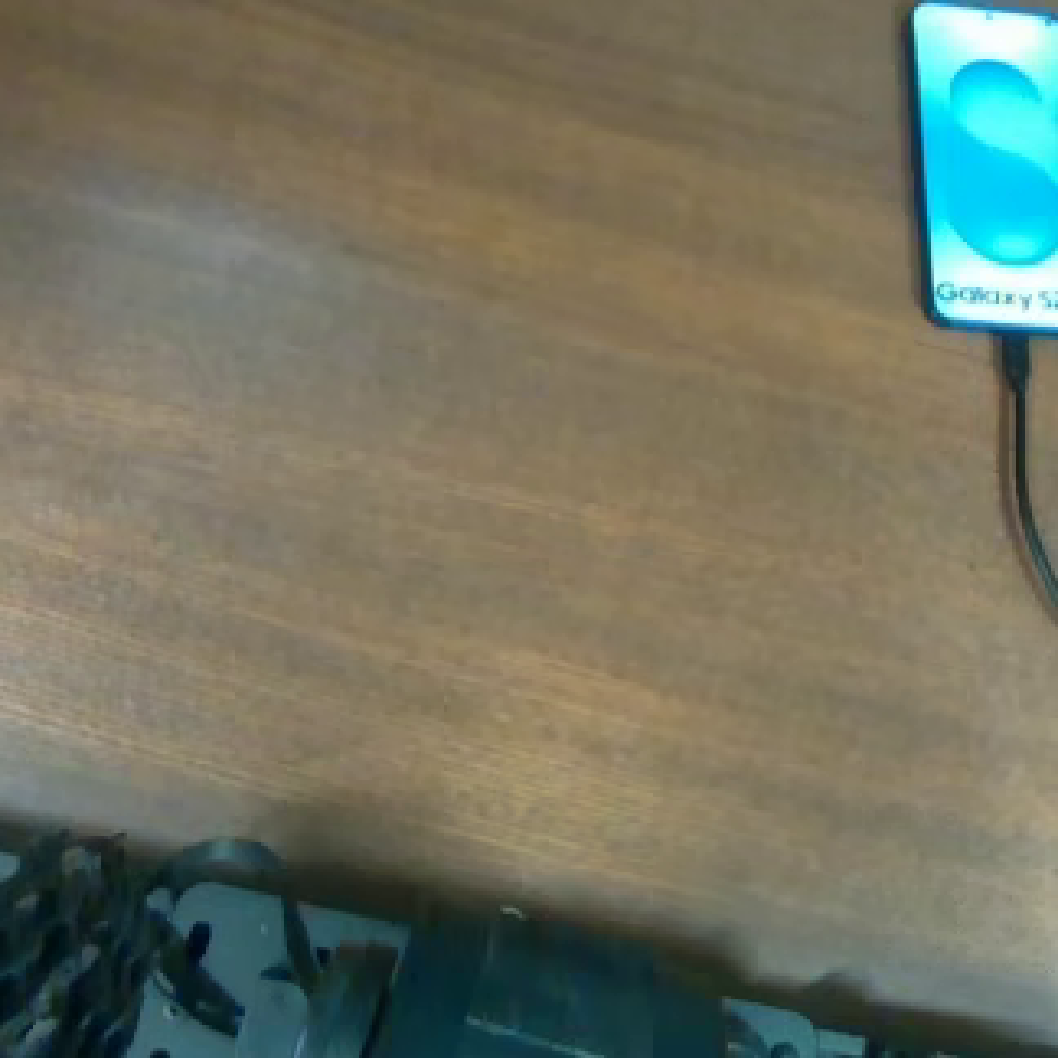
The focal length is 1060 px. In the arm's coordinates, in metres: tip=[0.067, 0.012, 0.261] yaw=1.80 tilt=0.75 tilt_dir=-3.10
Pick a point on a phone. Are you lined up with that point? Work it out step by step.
Phone: at (997, 128)
Spot straight below the gripper: (513, 840)
Gap right in the picture ~ 0.195 m
Gap up in the picture ~ 0.299 m
Picture right, in the arm's axes = (cos(yaw), sin(yaw)) = (cos(1.80), sin(1.80)) = (-0.227, 0.974)
Picture up, in the arm's axes = (-sin(yaw), cos(yaw)) = (-0.974, -0.227)
Move = gap right * picture right + gap up * picture up = 0.195 * (-0.227, 0.974) + 0.299 * (-0.974, -0.227) = (-0.335, 0.122) m
Target = tip + move = (0.067, 0.012) + (-0.335, 0.122) = (-0.268, 0.134) m
Length of the move = sqrt((-0.335)**2 + 0.122**2) = 0.357 m
Lined up (within 0.02 m)? 0.357 >= 0.02, so no
